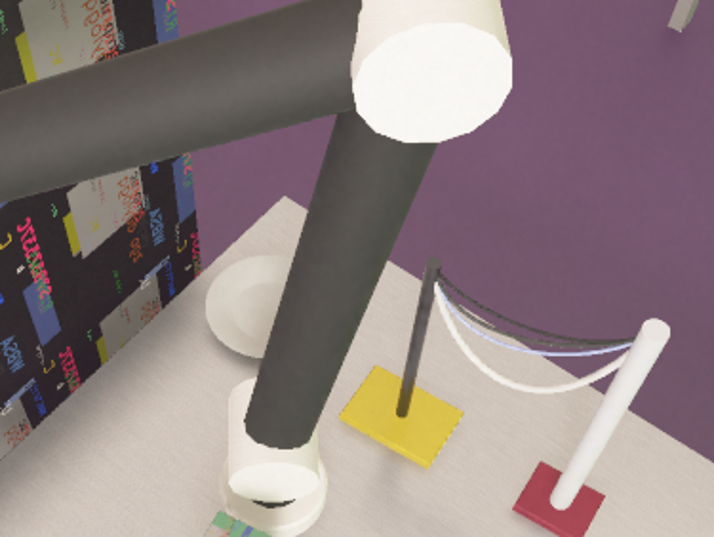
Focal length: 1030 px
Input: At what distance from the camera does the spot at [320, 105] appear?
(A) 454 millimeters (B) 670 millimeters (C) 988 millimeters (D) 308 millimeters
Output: B
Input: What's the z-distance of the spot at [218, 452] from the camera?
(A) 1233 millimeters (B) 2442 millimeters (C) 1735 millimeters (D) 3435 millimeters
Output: A
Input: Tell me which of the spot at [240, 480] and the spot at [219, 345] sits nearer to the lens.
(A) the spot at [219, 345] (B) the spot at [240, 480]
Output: B
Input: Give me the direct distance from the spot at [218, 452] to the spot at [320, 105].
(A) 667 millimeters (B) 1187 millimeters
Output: A
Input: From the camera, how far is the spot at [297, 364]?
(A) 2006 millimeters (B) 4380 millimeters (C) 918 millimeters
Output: C
